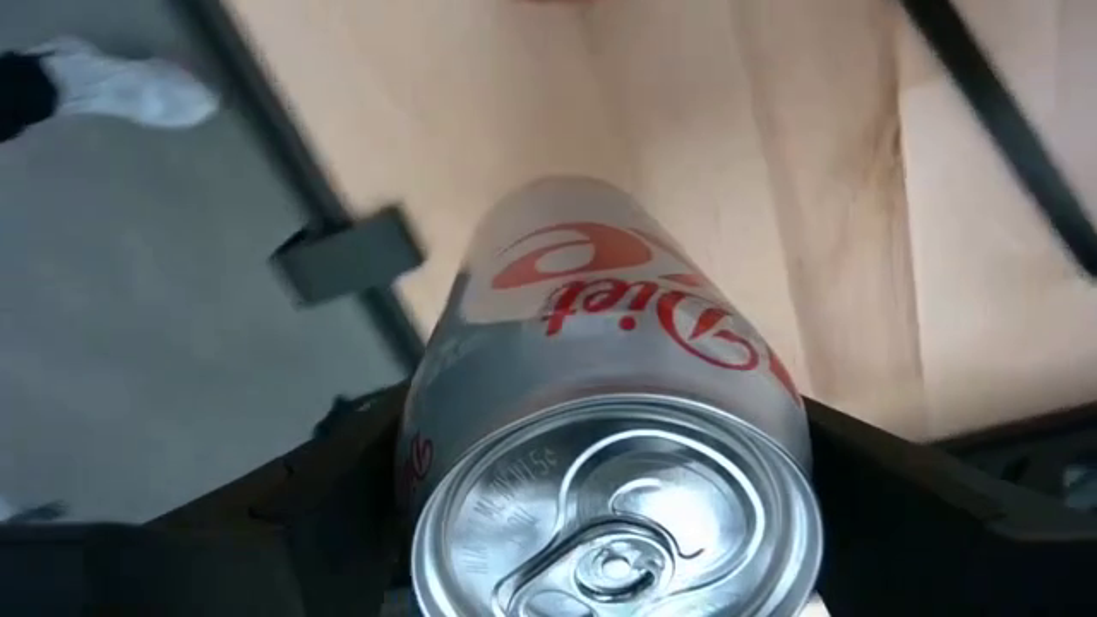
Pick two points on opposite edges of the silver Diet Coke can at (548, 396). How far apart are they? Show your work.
Actual size ≈ 5.8 cm
Endpoints: (407, 396), (799, 396)
Apparent size = 799 - 407 = 392 px
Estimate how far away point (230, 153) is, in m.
0.82
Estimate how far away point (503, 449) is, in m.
0.07
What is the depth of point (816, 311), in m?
0.22
